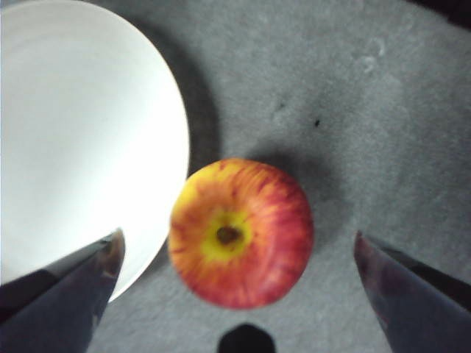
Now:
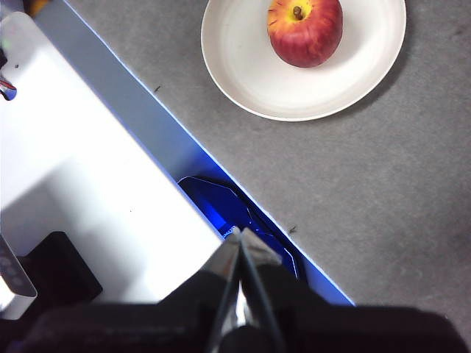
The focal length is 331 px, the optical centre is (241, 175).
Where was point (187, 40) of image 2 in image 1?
out of view
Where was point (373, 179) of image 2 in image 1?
out of view
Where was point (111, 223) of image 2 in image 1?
out of view
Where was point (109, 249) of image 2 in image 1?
out of view
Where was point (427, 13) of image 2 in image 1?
[231, 86]
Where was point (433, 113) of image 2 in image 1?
hidden
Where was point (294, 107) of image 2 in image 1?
hidden
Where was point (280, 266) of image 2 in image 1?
on the gripper
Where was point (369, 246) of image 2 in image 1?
out of view
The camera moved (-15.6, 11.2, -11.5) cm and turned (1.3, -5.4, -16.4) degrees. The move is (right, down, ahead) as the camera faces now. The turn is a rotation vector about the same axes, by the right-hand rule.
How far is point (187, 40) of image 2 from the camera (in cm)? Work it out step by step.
In image 1: out of view, so can't triangulate
Depth ≈ 38.5 cm
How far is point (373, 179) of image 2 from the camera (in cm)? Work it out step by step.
In image 1: out of view, so can't triangulate
Depth ≈ 31.5 cm
